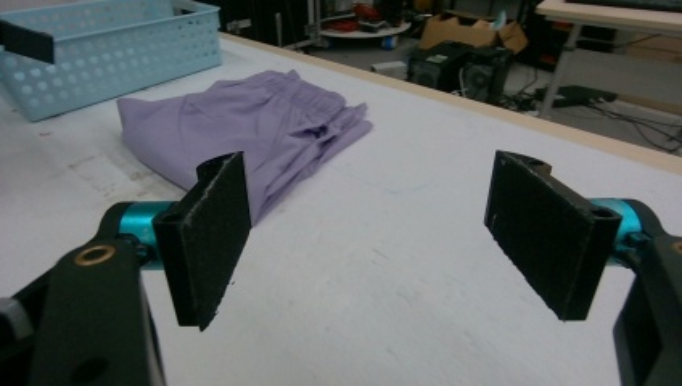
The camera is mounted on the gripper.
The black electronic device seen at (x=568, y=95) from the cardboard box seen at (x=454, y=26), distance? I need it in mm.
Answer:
849 mm
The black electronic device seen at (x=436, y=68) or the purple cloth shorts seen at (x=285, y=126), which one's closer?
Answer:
The purple cloth shorts
